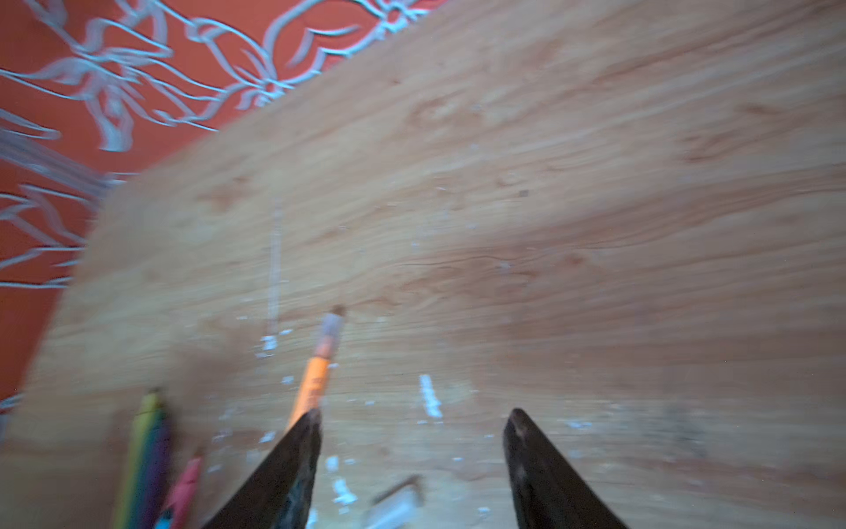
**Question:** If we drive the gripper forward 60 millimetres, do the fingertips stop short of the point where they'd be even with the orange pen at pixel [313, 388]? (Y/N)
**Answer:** Y

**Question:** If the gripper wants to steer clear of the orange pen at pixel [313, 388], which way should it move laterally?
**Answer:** right

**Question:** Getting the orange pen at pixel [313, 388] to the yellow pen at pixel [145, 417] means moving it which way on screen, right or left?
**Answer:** left

